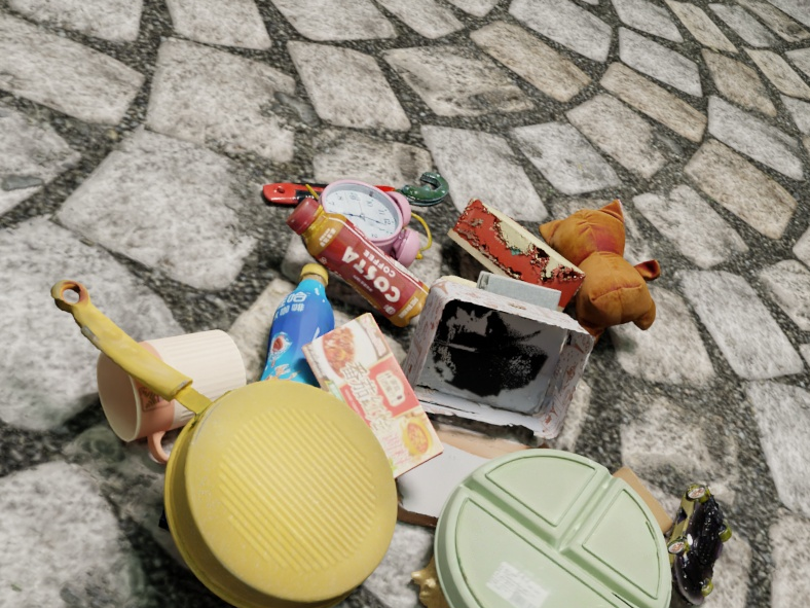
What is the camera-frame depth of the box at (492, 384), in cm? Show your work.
Edge pixels: (434, 282), (434, 525)
Actual span across the view ≈ 25.7 cm
Span in the image = 525 - 282 = 243 px
Focal length ≈ 940 px
Depth = focal length · actual span / span in the image = 940 · 25.7 / 243 = 99.4 cm
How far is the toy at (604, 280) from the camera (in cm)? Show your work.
Edge pixels: (590, 209), (640, 329)
Actual span across the view ≈ 17.1 cm
Span in the image = √((640 - 590)² + (329 - 209)²) = 130 px
Depth = focal length · actual span / span in the image = 940 · 17.1 / 130 = 123.6 cm
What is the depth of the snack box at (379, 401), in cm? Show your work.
Edge pixels: (335, 328), (410, 470)
Actual span across the view ≈ 15.3 cm
Span in the image = √((410 - 335)² + (470 - 328)²) = 161 px
Depth = focal length · actual span / span in the image = 940 · 15.3 / 161 = 89.3 cm
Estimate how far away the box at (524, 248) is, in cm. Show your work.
Edge pixels: (459, 216), (573, 297)
Actual span across the view ≈ 17.4 cm
Span in the image = √((573 - 459)² + (297 - 216)²) = 140 px
Depth = focal length · actual span / span in the image = 940 · 17.4 / 140 = 116.8 cm
